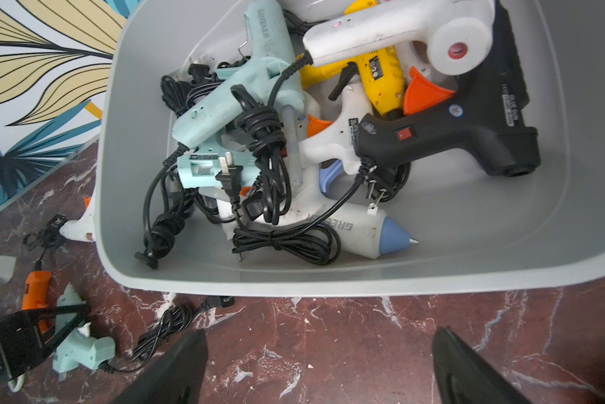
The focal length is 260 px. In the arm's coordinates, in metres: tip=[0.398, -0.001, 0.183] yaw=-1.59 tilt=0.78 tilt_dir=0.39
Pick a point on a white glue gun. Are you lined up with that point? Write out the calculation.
White glue gun: at (444, 16)
Spot straight below the gripper: (382, 294)
Error right in the picture ≈ 0.064 m
Error up in the picture ≈ 0.181 m
Picture right, in the arm's axes = (cos(yaw), sin(yaw)) = (cos(-1.59), sin(-1.59)) = (-0.019, -1.000)
Picture up, in the arm's axes = (-sin(yaw), cos(yaw)) = (1.000, -0.019)
Move = error right × picture right + error up × picture up = 0.064 × (-0.019, -1.000) + 0.181 × (1.000, -0.019) = (0.180, -0.067) m
Target = tip + move = (0.398, -0.001) + (0.180, -0.067) = (0.578, -0.068) m
Distance to move = √(0.180² + (-0.067)²) = 0.192 m
Lined up (within 0.02 m)? 0.192 ≥ 0.02, so no
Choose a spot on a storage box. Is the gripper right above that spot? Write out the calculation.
Storage box: at (553, 227)
Spot straight below the gripper: (382, 294)
Error right in the picture ≈ 0.128 m
Error up in the picture ≈ 0.052 m
Picture right, in the arm's axes = (cos(yaw), sin(yaw)) = (cos(-1.59), sin(-1.59)) = (-0.019, -1.000)
Picture up, in the arm's axes = (-sin(yaw), cos(yaw)) = (1.000, -0.019)
Move = error right × picture right + error up × picture up = 0.128 × (-0.019, -1.000) + 0.052 × (1.000, -0.019) = (0.050, -0.129) m
Target = tip + move = (0.398, -0.001) + (0.050, -0.129) = (0.448, -0.130) m
Distance to move = √(0.050² + (-0.129)²) = 0.138 m
Lined up (within 0.02 m)? 0.138 ≥ 0.02, so no
